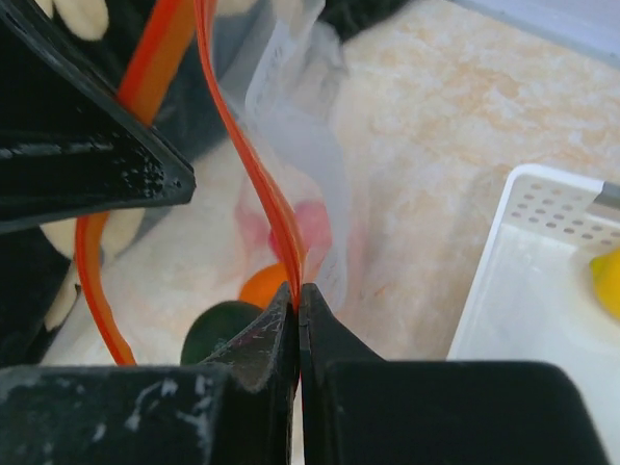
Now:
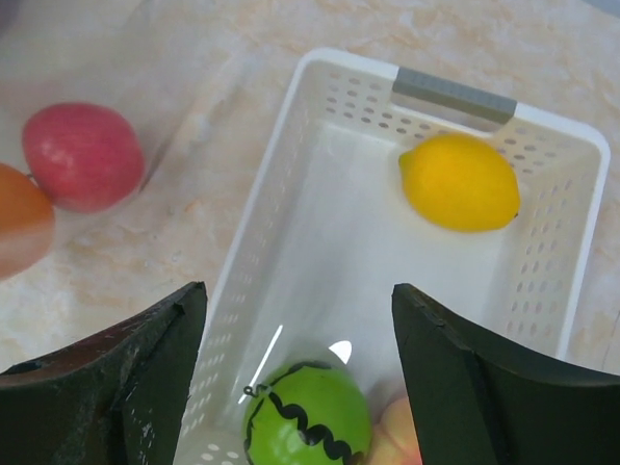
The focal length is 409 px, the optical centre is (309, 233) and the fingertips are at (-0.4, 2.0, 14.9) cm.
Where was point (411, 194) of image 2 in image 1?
[610, 298]
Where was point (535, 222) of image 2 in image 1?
out of view
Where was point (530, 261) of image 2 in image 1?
out of view
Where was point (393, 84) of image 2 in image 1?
[597, 196]
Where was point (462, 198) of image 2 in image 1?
out of view
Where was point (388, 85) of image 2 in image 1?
[591, 197]
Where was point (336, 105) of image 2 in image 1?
[525, 211]
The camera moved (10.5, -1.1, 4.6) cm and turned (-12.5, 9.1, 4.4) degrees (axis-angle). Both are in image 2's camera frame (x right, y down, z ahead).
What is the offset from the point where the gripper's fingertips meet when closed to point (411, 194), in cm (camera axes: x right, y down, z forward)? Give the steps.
In image 1: (610, 298)
Lens distortion: small
Without the rotation = (610, 298) rotated by (12.5, -9.1, -4.4) degrees = (519, 188)
Shift in x = 519 − 411 = 108 px
Pixels from centre = 519 − 309 = 210 px
Depth = (focal length × move right − pixels from centre × move ahead) / shift = (409 × 10.5 − 210 × 4.6) / 108 = (4294.5 − 966) / 108 = 3328.5 / 108 = 30.8 cm
Right of the camera = (x − centre x) × depth / focal length = (411 − 309) × 30.8 / 409 = 7.7 cm
Down from the camera = (y − centre y) × depth / focal length = (194 − 233) × 30.8 / 409 = -2.9 cm
From the fingertips = (right, down, depth) − fingertips = (7.7, -2.9, 30.8) − (-0.4, 2.0, 14.9) = (8.1, -4.9, 15.9) cm
Is that point where the fingertips would close? no
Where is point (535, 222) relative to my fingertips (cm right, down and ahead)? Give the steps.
In image 1: out of view, so can't triangulate
Depth by eye ≈ 31.1 cm
Right of the camera = (x − centre x) × depth / focal length = (535 − 309) × 31.1 / 409 = 17.2 cm
Down from the camera = (y − centre y) × depth / focal length = (222 − 233) × 31.1 / 409 = -0.8 cm
From the fingertips = (right, down, depth) − fingertips = (17.2, -0.8, 31.1) − (-0.4, 2.0, 14.9) = (17.6, -2.8, 16.2) cm
Is that point where the fingertips would close? no
